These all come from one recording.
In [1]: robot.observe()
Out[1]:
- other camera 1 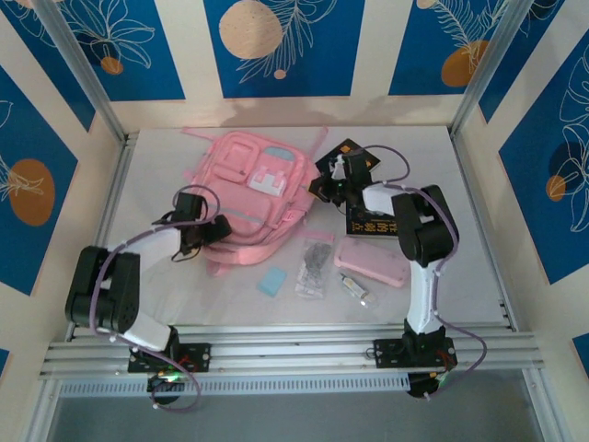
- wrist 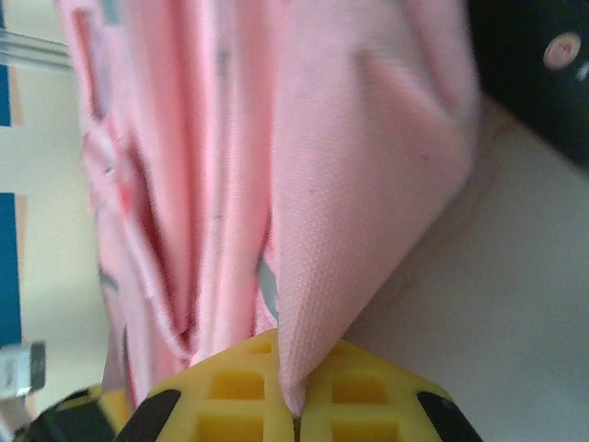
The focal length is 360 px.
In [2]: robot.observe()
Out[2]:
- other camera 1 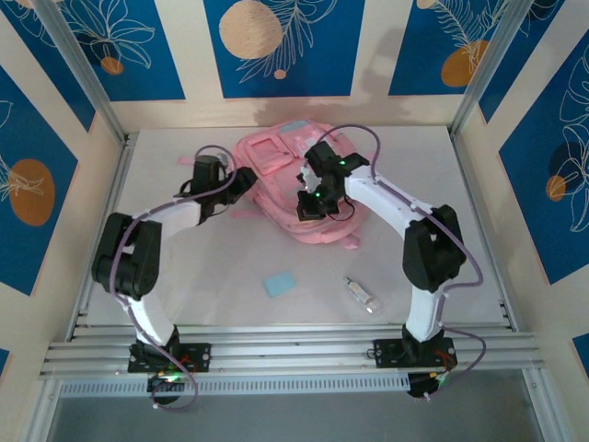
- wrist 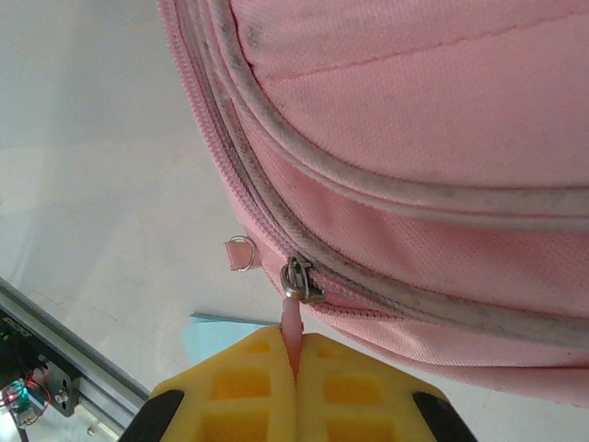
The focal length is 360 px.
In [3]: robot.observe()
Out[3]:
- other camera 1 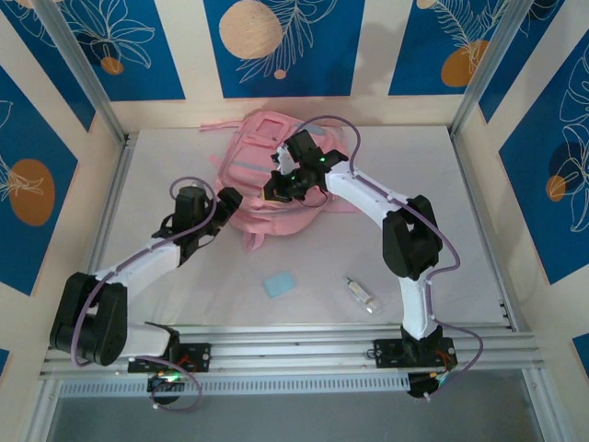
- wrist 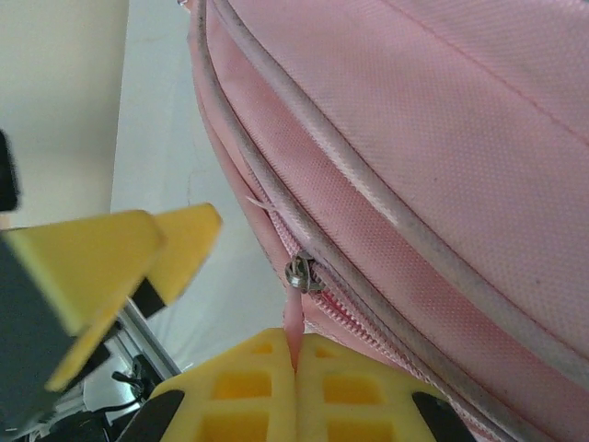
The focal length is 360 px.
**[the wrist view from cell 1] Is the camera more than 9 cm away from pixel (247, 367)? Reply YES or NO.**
NO

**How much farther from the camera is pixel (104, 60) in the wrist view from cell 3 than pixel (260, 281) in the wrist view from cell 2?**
27.0 cm

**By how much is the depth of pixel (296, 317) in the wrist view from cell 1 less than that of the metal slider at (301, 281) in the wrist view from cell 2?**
3.7 cm

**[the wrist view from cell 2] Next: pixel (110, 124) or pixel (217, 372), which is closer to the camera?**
Pixel (217, 372)

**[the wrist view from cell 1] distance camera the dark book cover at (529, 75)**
9.1 cm

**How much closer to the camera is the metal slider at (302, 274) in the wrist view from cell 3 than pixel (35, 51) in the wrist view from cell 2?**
18.2 cm

